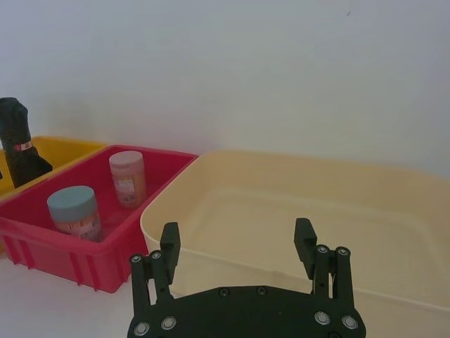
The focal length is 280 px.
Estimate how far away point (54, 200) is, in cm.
30.8
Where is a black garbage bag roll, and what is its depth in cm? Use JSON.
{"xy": [27, 165], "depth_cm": 45.6}
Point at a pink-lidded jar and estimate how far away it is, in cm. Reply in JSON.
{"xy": [125, 163], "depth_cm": 40.4}
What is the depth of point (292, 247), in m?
0.367
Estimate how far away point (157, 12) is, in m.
0.411
